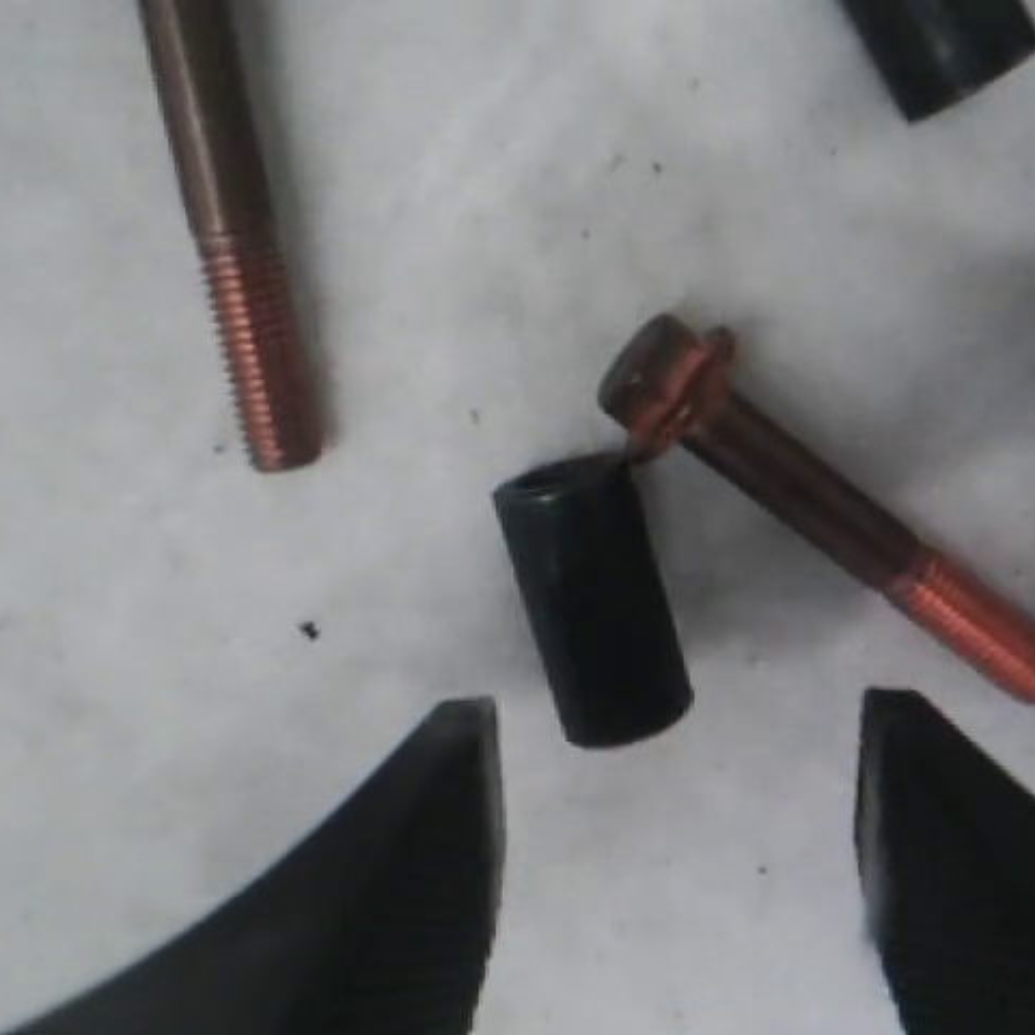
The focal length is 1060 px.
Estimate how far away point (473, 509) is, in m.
0.146
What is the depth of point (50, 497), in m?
0.141
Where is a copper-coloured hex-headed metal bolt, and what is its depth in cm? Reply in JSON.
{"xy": [663, 389], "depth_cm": 13.5}
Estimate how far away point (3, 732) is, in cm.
14.7
